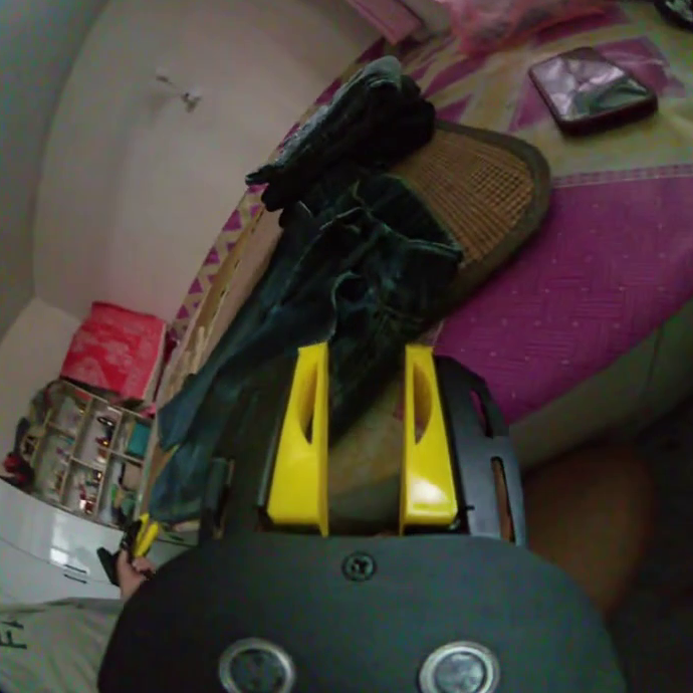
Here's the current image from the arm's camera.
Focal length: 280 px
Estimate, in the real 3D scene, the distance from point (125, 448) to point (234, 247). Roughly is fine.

~273 centimeters

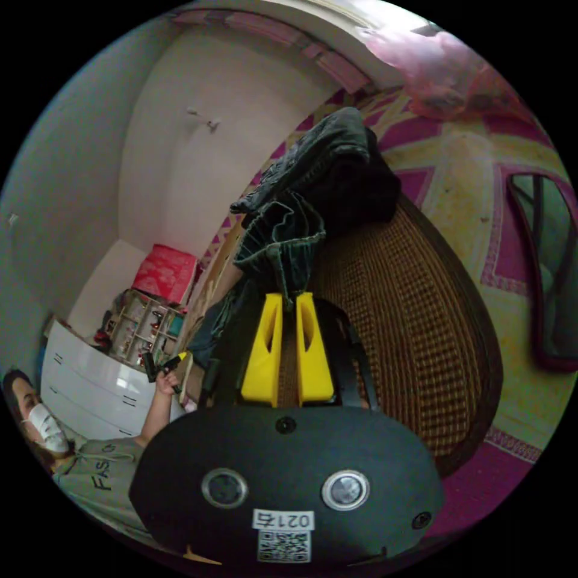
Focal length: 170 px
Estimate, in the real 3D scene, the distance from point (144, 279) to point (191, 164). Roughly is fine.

~242 centimeters

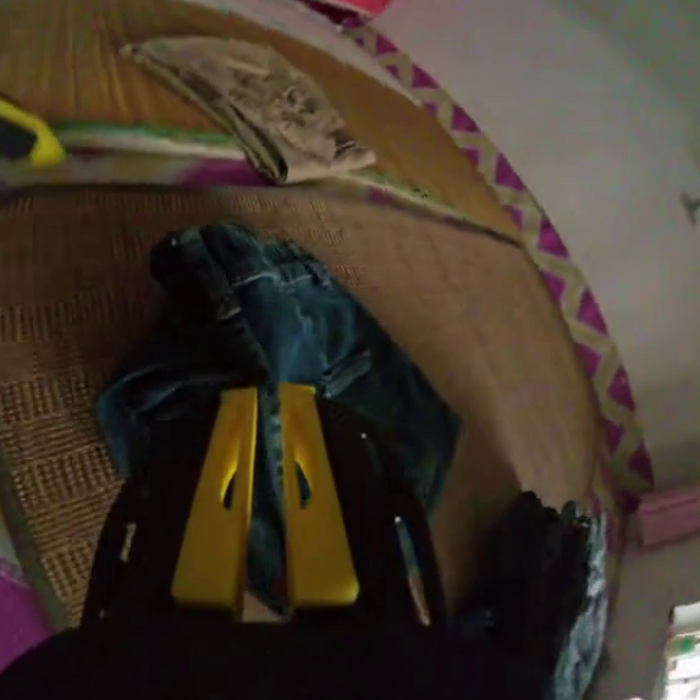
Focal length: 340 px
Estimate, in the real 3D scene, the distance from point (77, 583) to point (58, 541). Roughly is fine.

~4 centimeters

